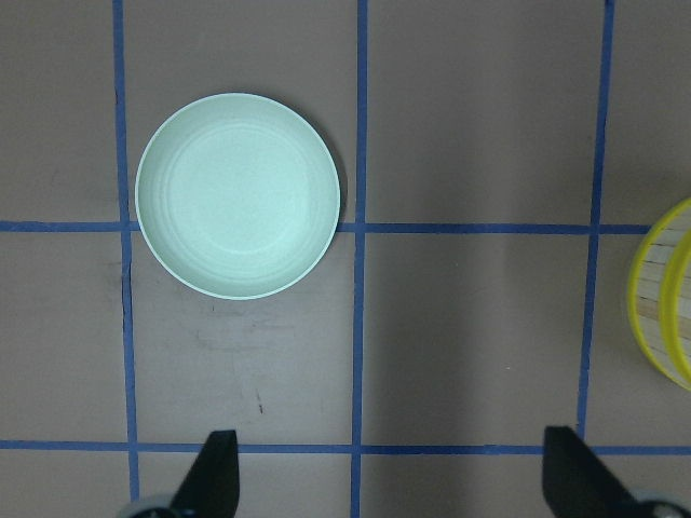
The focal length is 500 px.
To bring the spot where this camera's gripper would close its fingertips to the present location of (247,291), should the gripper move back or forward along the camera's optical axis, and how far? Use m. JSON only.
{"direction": "forward", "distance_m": 0.345}

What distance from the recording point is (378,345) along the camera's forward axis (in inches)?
20.98

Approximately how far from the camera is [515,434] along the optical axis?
54.3 centimetres

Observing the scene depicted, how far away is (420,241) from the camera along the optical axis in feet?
1.709

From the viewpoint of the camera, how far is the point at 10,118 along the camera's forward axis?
0.507 meters

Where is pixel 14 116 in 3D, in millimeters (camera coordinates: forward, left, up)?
(506, 342, 145)

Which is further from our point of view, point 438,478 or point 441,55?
point 438,478

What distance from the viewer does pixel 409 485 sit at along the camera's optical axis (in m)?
0.549

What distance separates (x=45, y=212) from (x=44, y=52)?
161 mm

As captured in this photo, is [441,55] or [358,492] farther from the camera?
[358,492]

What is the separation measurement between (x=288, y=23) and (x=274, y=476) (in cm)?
47.8

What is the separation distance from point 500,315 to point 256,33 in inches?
15.06

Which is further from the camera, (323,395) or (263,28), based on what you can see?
(323,395)

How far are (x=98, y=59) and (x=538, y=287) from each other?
507mm

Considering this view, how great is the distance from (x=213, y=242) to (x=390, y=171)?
0.646 ft

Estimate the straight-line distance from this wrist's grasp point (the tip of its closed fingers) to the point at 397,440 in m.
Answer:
0.410

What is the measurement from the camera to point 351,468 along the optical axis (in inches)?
21.55

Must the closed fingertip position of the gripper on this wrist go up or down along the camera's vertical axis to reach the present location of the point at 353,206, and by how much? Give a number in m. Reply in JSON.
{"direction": "up", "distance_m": 0.112}

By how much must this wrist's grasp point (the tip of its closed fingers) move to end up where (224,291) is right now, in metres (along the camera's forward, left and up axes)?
(0.343, 0.139, 0.024)

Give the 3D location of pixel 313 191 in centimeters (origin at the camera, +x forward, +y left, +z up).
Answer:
(50.9, 3.7, 6.8)

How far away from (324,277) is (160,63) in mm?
273

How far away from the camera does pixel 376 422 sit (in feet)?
1.777

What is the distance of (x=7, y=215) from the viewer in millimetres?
517

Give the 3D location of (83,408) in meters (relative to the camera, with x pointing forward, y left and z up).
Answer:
(0.540, 0.289, -0.163)

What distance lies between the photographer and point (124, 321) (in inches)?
20.84
